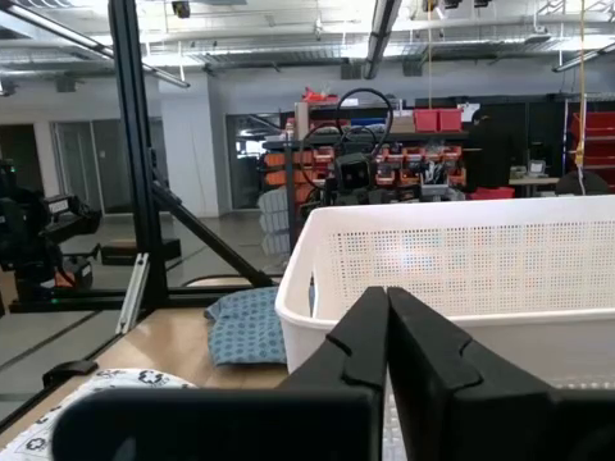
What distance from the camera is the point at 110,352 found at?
0.611 metres

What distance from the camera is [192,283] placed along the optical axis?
2.886 ft

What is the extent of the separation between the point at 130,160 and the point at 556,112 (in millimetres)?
3888

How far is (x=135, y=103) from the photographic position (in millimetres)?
718

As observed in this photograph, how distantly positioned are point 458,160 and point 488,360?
7.163ft

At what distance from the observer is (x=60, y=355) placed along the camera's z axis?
7.985 ft

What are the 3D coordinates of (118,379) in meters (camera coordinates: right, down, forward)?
(-0.192, 0.153, 0.441)

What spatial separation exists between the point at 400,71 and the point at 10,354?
4.073 meters

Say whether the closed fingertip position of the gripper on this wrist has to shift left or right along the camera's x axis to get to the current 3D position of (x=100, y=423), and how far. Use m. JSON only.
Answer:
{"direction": "left", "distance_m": 0.038}

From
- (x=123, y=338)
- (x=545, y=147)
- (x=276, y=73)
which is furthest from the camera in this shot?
(x=276, y=73)

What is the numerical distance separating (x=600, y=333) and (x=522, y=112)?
400.8cm

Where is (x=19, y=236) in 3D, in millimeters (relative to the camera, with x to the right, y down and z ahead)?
(-494, 10, 756)

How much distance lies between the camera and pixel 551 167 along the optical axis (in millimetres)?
3515

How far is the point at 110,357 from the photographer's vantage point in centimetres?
59.7

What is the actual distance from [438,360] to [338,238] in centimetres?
33.1

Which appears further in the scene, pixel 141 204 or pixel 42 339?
pixel 42 339

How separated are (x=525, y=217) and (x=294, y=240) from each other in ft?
7.041

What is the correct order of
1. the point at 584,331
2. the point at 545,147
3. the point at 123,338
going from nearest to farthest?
the point at 584,331 → the point at 123,338 → the point at 545,147

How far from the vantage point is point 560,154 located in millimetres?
3512

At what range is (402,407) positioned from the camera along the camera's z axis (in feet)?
0.279

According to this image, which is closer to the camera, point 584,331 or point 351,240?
point 584,331

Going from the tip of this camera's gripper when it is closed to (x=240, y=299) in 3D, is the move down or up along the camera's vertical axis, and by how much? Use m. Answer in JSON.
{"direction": "down", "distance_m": 0.090}

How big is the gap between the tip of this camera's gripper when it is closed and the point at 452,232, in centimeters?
30.5

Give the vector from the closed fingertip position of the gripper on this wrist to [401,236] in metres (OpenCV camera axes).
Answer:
(0.070, -0.013, 0.283)

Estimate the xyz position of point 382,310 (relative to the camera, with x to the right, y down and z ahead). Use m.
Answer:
(0.016, 0.017, 0.086)

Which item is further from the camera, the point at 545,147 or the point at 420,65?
the point at 420,65

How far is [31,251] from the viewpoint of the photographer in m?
0.780
